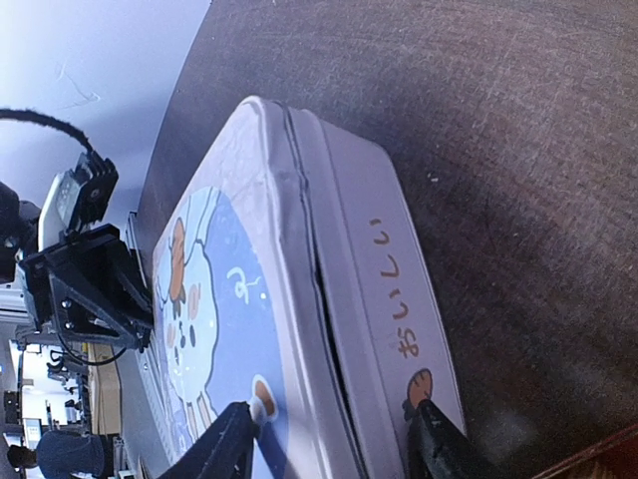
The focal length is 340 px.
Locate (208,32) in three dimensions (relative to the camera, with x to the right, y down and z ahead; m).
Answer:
(-0.168, -0.298, 0.412)

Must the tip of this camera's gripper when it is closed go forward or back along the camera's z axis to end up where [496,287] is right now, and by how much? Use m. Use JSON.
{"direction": "forward", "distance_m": 0.020}

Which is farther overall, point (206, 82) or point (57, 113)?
point (57, 113)

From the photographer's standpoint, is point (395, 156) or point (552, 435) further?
point (395, 156)

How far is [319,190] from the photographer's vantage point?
10.5 centimetres

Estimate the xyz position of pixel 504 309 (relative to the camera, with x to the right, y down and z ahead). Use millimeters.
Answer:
(65, 26, 109)

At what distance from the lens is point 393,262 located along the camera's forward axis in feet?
0.364

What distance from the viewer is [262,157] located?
0.103m

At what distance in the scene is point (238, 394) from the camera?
0.335 feet

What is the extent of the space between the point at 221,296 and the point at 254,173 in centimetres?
4.6

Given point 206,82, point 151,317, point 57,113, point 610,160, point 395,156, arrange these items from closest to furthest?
point 610,160, point 395,156, point 151,317, point 206,82, point 57,113

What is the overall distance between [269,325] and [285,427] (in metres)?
0.029

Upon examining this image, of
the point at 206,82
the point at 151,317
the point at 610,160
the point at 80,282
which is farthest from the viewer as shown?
the point at 206,82

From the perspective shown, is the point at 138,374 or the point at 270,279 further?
the point at 138,374

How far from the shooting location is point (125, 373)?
578 mm

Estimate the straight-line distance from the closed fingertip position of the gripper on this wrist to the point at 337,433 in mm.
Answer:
19

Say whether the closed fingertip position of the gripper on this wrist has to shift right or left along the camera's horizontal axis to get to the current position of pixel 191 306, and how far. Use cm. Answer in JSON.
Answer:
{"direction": "left", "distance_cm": 6.1}

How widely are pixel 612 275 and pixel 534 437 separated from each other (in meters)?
0.063

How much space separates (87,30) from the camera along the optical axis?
398 mm

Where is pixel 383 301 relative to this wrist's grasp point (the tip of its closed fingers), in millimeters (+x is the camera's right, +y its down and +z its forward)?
(16, -35, 8)

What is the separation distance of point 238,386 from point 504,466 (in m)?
0.104

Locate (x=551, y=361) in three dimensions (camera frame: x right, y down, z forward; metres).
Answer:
(0.078, 0.043, 0.092)

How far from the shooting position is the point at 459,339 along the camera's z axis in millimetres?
121

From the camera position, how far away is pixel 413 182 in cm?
14.5

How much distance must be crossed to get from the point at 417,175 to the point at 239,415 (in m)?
0.117

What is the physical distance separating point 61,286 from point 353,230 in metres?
0.218

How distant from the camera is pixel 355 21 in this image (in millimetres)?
184
